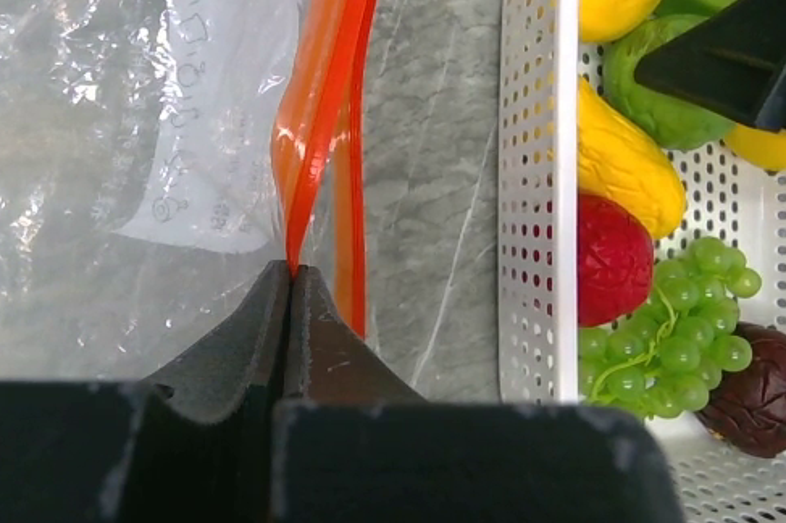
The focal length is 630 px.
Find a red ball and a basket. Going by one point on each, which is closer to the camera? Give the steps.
Red ball: pixel (617, 247), depth ~ 29.3 cm
Basket: pixel (760, 515), depth ~ 32.8 cm
Comparison: 29.3 < 32.8
Closer to the camera: red ball
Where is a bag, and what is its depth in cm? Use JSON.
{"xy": [86, 78], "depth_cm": 28.6}
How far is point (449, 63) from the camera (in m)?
0.34
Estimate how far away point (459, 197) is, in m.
0.34
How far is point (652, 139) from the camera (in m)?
0.33
